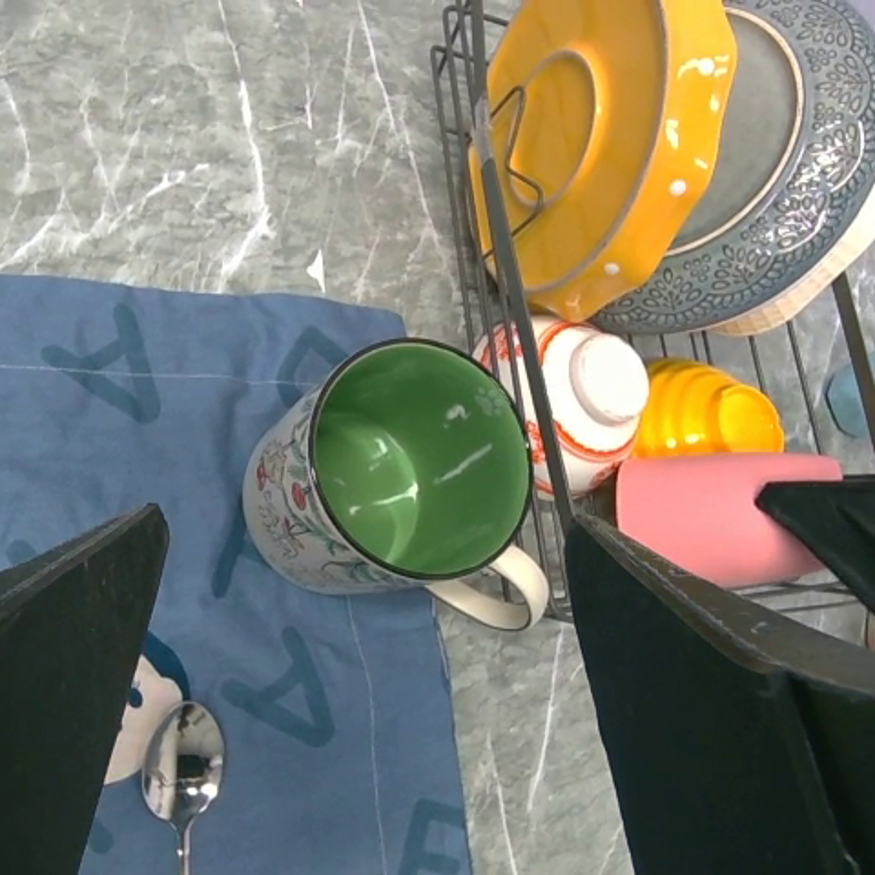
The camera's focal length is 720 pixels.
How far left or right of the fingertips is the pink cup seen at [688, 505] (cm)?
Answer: Right 15.8 centimetres.
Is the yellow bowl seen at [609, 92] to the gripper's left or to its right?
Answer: Right.
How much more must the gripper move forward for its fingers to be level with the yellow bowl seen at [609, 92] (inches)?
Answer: 10.4 inches.
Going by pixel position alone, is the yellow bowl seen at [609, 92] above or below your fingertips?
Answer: Above.
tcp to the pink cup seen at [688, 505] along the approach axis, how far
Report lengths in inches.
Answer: 5.1 inches.
